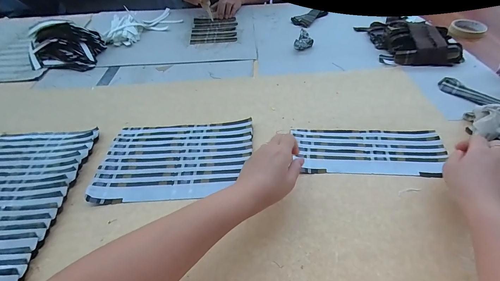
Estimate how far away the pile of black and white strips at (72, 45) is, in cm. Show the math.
Endpoints: (31, 42), (106, 48)
Real size ≈ 20.1 cm
Apparent size = √((106 − 31)² + (48 − 42)²) = 75 px
Focal length ≈ 250 px
Depth = focal length × real size ÷ apparent size = 250 × 20.1 ÷ 75 = 67.0 cm
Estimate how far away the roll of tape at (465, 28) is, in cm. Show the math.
Endpoints: (448, 26), (487, 31)
Real size ≈ 11.1 cm
Apparent size = √((487 − 448)² + (31 − 26)²) = 39 px
Depth = focal length × real size ÷ apparent size = 250 × 11.1 ÷ 39 = 71.2 cm
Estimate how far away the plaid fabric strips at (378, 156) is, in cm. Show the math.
Endpoints: (299, 153), (447, 154)
Real size ≈ 26.2 cm
Apparent size = √((447 − 299)² + (154 − 153)²) = 148 px
Depth = focal length × real size ÷ apparent size = 250 × 26.2 ÷ 148 = 44.3 cm
